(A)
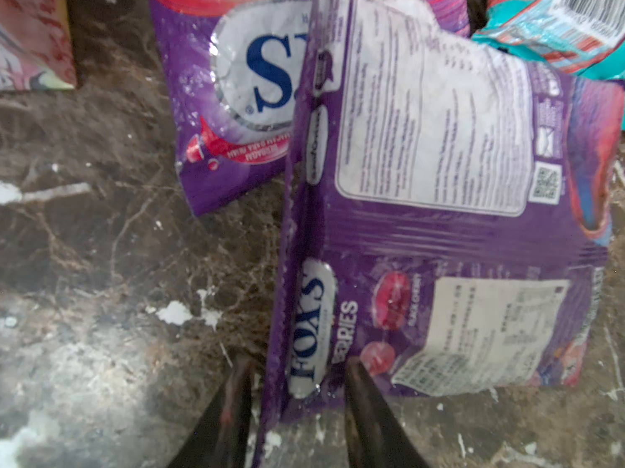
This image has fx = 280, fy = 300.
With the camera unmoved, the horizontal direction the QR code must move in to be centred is left.
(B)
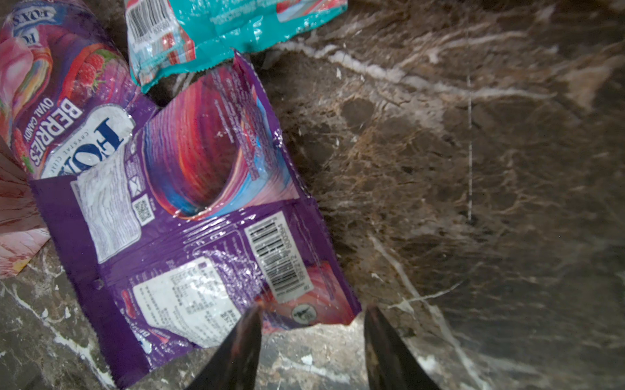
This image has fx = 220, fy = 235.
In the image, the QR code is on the left.
